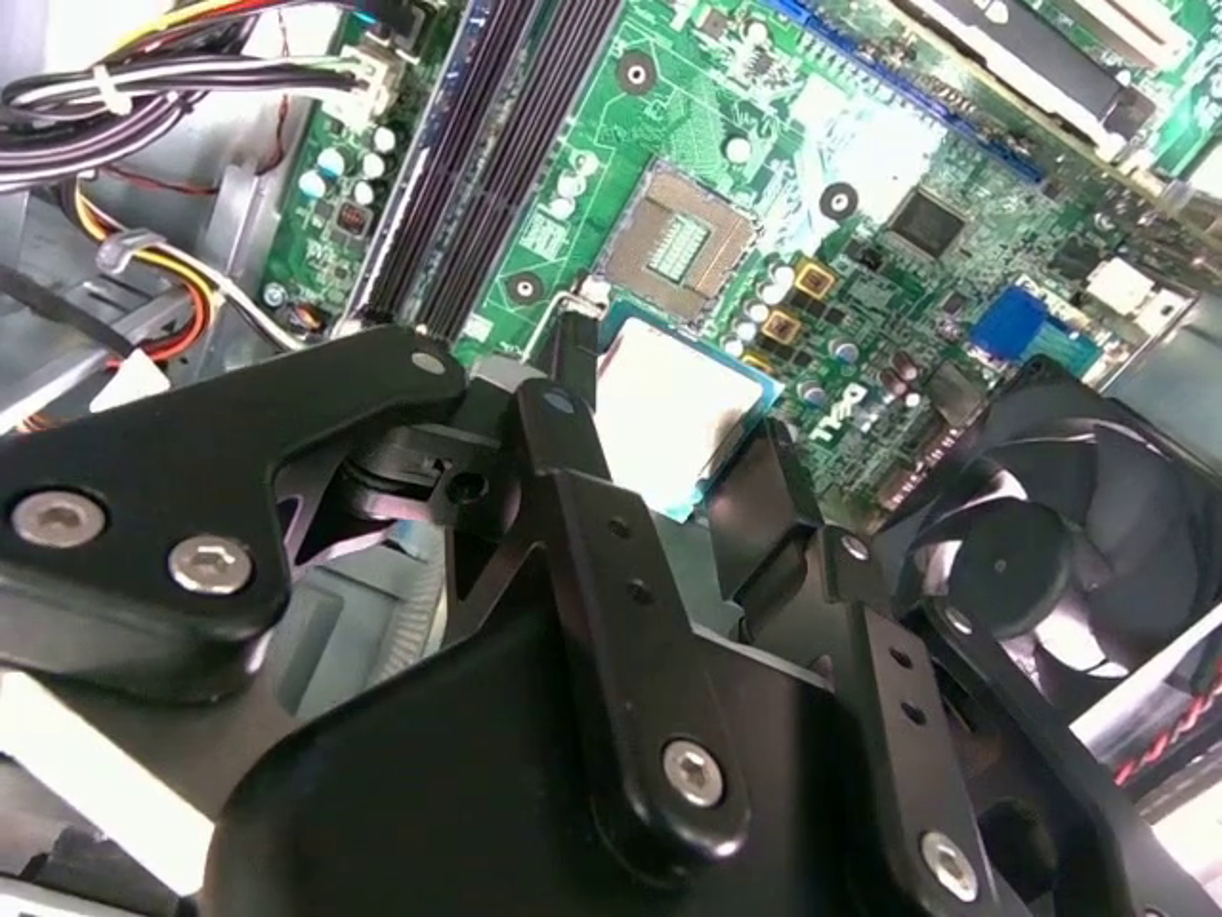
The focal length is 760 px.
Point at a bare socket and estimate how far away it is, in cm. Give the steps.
Location: (686, 234)
Endpoints: (627, 217), (732, 275)
Size in pixels = sqrt((732 - 627)**2 + (275 - 217)**2) = 120 px
True size ~ 3.9 cm
Distance = focal length * true size / size in pixels = 760 * 3.9 / 120 = 24.7 cm
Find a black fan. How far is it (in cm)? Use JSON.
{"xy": [1041, 554], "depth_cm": 18.1}
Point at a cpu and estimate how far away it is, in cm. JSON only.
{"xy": [674, 405], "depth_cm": 14.9}
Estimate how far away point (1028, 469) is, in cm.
20.5
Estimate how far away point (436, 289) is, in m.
0.248
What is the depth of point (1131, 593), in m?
0.164
